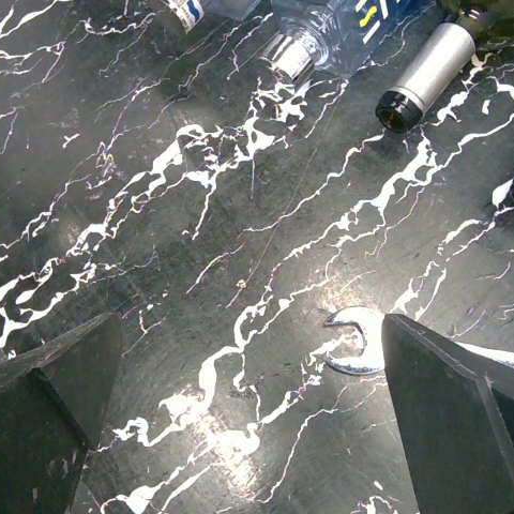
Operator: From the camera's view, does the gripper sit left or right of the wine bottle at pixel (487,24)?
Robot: Left.
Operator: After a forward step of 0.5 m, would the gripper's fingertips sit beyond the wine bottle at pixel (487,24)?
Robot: Yes.
